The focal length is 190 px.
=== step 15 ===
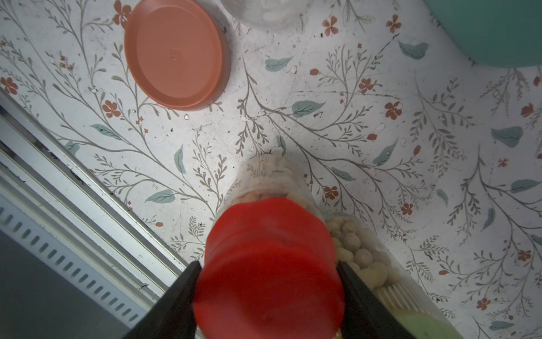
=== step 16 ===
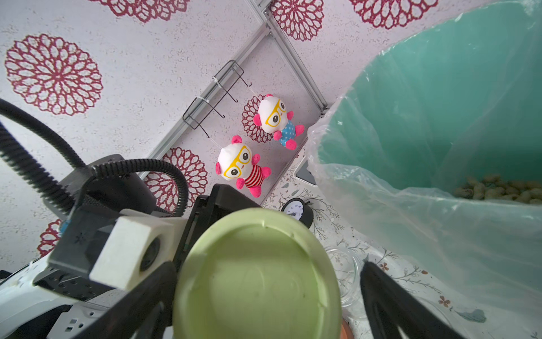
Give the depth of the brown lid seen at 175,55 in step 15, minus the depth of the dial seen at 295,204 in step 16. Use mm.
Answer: -379 millimeters
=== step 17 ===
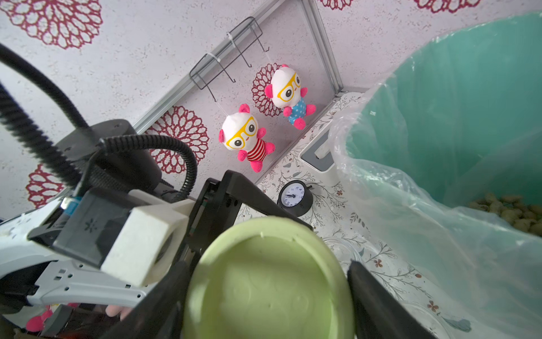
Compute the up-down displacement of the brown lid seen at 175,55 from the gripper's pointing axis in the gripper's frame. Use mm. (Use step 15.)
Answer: 95 millimeters up
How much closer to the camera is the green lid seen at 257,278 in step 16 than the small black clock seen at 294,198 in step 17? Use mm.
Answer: 421 millimeters
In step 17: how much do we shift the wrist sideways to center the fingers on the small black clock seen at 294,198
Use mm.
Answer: 65 millimeters to the right
